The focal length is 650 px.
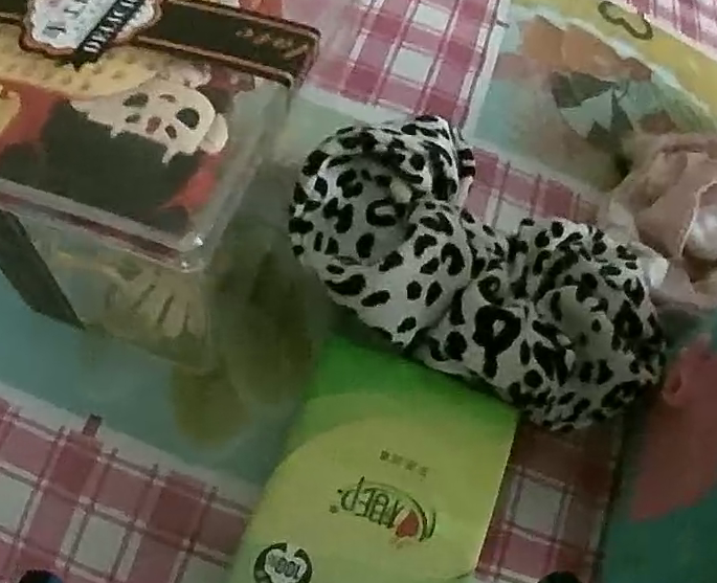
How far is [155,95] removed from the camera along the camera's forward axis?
11.0cm

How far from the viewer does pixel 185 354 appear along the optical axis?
144 mm

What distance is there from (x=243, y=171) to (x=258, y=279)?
56mm

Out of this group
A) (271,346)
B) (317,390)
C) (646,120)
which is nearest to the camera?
(317,390)

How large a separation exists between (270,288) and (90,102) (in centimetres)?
7.0

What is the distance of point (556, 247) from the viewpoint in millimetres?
156

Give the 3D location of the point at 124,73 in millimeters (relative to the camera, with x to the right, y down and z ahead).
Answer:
(-42, -42, 110)

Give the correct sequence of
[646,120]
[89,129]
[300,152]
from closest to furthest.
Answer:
[89,129]
[300,152]
[646,120]

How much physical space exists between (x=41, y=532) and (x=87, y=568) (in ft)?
0.046

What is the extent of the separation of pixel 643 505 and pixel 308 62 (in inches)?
4.79

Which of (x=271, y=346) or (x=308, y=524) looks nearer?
(x=308, y=524)

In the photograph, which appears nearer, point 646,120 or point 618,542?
point 618,542

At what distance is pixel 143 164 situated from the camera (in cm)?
10.6

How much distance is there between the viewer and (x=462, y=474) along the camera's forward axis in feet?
0.413

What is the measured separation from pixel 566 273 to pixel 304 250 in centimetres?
6.5

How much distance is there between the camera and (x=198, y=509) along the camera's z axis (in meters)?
0.135

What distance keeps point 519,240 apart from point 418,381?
0.050 metres

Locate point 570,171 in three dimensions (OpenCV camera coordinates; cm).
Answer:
(6.8, -4.0, 19.8)

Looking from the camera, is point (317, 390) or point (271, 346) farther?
point (271, 346)

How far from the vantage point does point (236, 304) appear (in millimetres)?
159

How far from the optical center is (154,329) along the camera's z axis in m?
0.137

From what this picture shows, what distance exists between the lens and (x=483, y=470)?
0.419ft

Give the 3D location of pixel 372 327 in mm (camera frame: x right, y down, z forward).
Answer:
(3, 7, 131)
